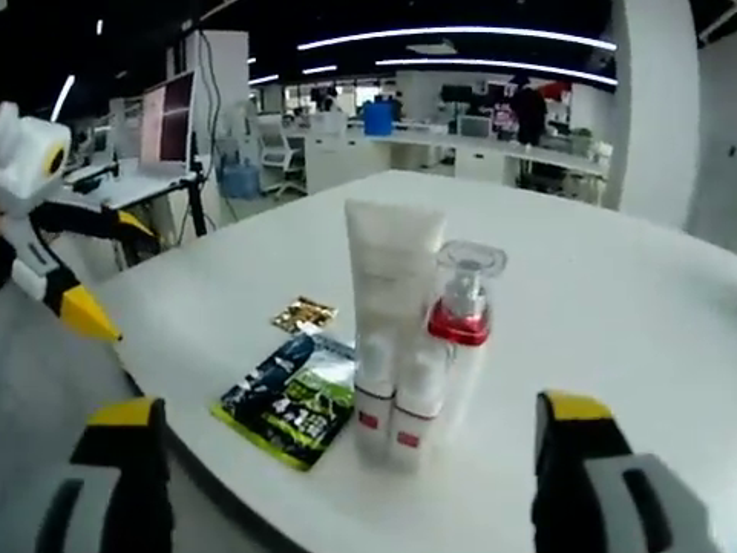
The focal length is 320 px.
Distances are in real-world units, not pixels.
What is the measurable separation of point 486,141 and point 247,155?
8.665 ft

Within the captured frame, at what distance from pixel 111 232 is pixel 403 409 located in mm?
298

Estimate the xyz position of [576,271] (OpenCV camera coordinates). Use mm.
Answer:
(377, -2, 494)

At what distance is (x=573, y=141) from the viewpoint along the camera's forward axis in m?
2.854

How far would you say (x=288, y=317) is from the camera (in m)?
0.393

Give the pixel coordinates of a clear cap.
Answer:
(458, 308)

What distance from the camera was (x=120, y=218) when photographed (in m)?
0.244

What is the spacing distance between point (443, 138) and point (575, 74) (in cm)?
339.7

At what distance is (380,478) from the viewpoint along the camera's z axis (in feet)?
0.689

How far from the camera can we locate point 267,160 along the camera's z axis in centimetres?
333.9

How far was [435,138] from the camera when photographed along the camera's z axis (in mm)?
2723

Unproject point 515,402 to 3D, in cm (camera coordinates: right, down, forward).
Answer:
(14.1, 12.2, 27.0)

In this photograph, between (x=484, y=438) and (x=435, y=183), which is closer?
(x=484, y=438)

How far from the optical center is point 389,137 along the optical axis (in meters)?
2.720

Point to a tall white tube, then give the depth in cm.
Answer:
[391, 291], 19.3 cm

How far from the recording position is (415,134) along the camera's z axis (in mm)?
3031

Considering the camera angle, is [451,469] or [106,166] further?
[106,166]

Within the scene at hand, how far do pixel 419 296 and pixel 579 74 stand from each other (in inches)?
226.22

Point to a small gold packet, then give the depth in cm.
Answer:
(304, 313), 40.3 cm

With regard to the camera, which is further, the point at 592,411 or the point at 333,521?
the point at 333,521
